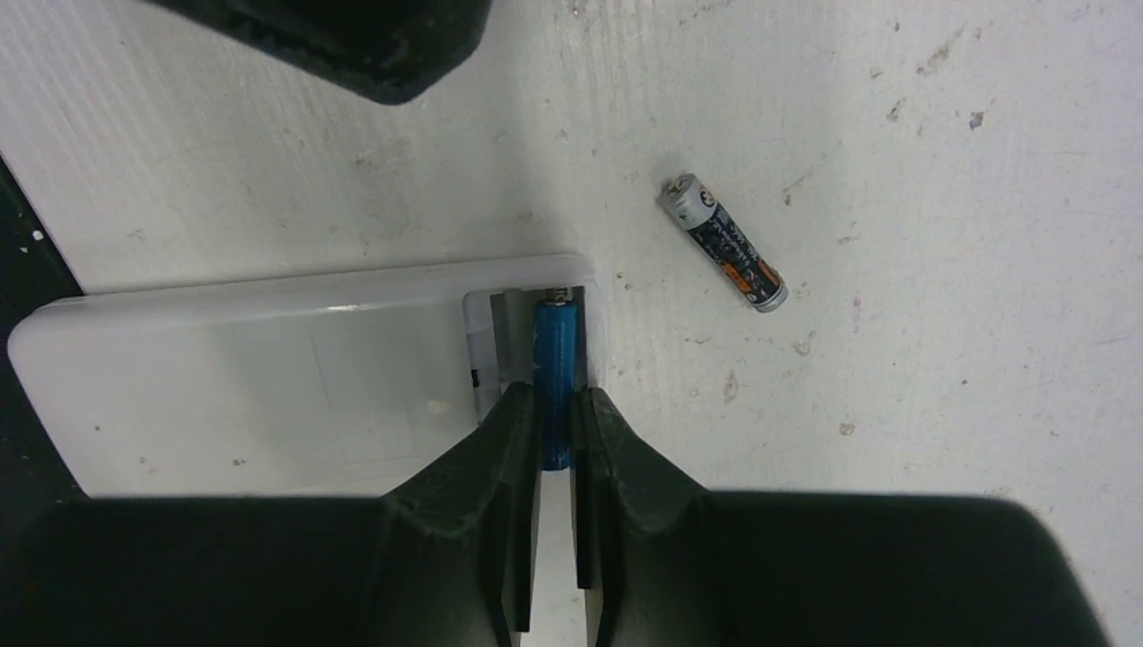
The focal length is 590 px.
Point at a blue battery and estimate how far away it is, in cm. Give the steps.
Position in the image: (557, 310)
Edges: (555, 290), (555, 469)
Size in the image = 469 - 290 = 179 px
True size ≈ 4.3 cm
Depth = focal length * true size / size in the image = 590 * 4.3 / 179 = 14.2 cm
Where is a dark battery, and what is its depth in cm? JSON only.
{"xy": [688, 201], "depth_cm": 13.5}
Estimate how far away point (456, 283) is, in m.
0.136
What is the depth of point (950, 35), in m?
0.135
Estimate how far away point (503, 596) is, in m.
0.075
